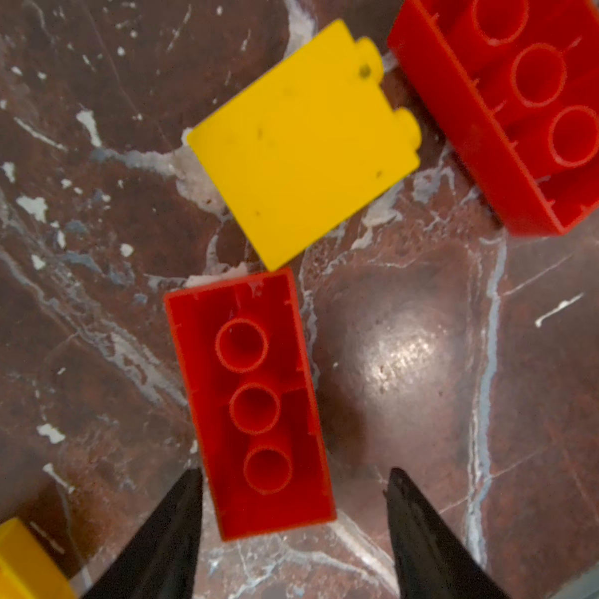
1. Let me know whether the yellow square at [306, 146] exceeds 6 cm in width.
nope
